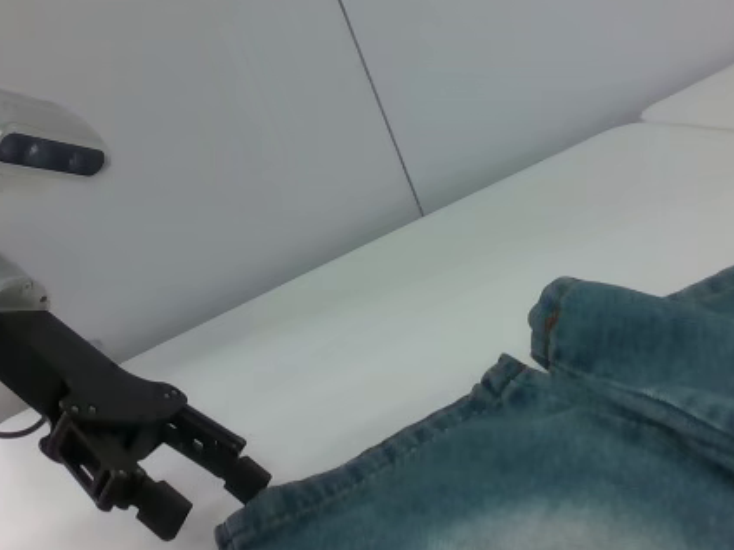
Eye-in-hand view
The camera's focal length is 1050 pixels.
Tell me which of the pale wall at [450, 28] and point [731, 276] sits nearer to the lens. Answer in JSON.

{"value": "point [731, 276]"}

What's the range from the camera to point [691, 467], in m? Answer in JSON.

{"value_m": 0.412}

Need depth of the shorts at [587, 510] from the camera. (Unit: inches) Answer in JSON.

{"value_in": 16.6}

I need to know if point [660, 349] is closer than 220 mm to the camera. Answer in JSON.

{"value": false}

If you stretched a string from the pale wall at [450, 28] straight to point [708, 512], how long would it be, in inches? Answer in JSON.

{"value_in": 22.4}

